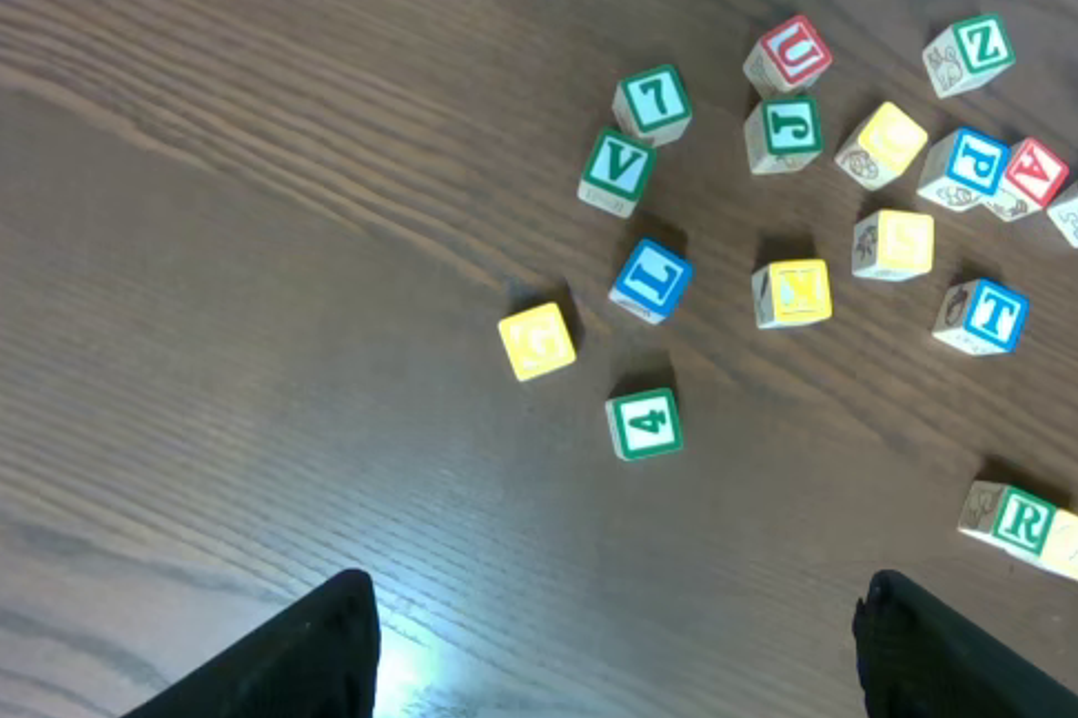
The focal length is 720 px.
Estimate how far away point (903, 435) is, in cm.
39.6
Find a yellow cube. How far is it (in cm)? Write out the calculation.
Position in the image: (531, 331)
Endpoints: (527, 310), (547, 371)
Size in pixels = sqrt((547 - 527)**2 + (371 - 310)**2) = 64 px
True size ~ 3.1 cm
Distance from the camera = focal length * true size / size in pixels = 720 * 3.1 / 64 = 34.9 cm
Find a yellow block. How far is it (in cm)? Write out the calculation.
Position in the image: (890, 138)
Endpoints: (869, 119), (913, 156)
Size in pixels = sqrt((913 - 869)**2 + (156 - 119)**2) = 57 px
True size ~ 3.0 cm
Distance from the camera = focal length * true size / size in pixels = 720 * 3.0 / 57 = 37.9 cm
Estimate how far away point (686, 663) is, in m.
0.373
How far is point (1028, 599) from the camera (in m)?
0.398
